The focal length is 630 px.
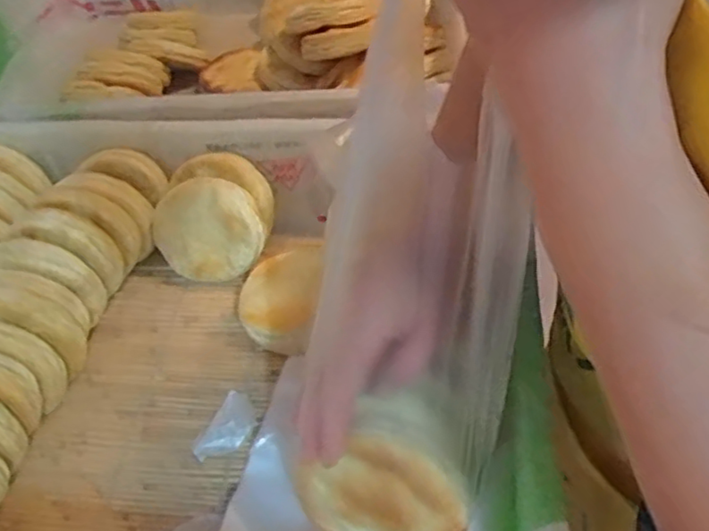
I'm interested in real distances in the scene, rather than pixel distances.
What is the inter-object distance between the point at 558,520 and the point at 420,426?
0.087 metres

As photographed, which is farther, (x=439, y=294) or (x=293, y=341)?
(x=293, y=341)

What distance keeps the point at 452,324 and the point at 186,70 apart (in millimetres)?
608

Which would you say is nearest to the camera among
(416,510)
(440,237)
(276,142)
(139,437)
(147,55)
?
(440,237)

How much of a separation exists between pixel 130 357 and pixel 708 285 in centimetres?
45.7

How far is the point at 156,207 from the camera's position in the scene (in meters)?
0.538

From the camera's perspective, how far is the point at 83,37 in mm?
917

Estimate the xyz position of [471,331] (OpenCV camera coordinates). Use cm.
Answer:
(5.6, 3.2, 30.5)

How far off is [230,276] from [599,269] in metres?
0.416

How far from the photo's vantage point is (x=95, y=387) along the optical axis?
0.504 m

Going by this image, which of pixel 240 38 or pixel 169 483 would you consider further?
pixel 240 38

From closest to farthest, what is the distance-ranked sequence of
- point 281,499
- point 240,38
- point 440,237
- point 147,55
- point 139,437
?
point 440,237 < point 281,499 < point 139,437 < point 147,55 < point 240,38

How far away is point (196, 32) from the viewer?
0.843m

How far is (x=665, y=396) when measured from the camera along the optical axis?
0.167 meters

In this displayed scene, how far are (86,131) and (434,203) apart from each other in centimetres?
39.8

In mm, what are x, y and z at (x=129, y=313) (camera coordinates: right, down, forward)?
(-196, 42, 549)

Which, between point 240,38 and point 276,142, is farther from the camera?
point 240,38

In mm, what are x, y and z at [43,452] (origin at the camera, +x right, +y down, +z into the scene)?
(-229, 138, 465)

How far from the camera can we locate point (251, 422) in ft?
1.518

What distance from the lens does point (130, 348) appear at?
52.6 cm

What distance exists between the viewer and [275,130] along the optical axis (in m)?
0.539

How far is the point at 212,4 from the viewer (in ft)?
2.868

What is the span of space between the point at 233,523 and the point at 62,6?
0.808 meters
